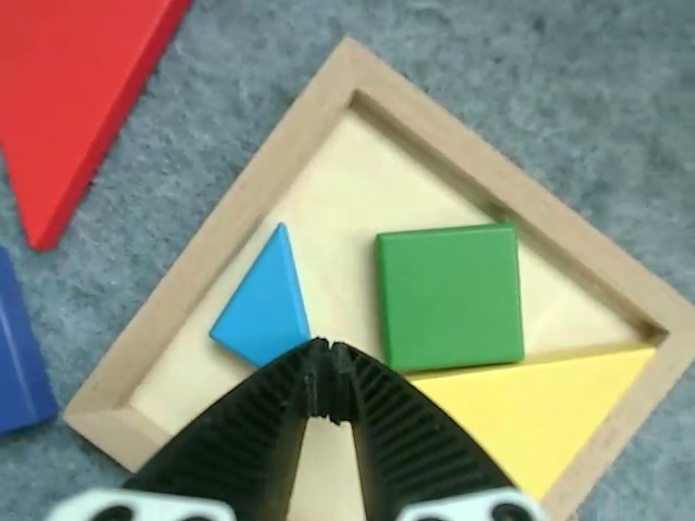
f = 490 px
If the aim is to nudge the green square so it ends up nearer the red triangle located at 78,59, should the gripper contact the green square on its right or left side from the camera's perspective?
right
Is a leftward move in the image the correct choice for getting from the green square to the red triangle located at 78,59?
yes
